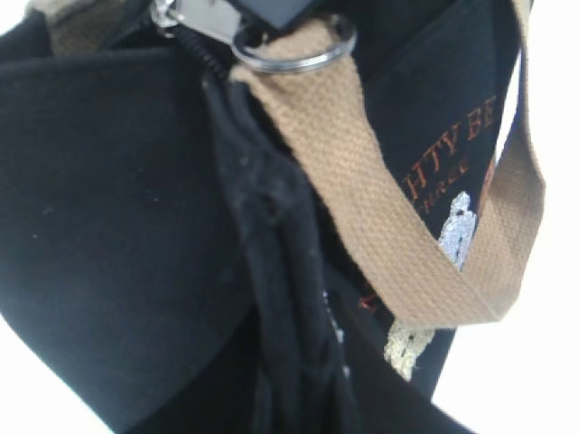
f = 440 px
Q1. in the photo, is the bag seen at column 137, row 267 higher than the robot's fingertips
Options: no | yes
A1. yes

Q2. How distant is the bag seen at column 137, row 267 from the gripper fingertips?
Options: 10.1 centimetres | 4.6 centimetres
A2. 4.6 centimetres

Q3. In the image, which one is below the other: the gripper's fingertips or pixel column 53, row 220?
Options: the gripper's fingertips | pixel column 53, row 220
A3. the gripper's fingertips

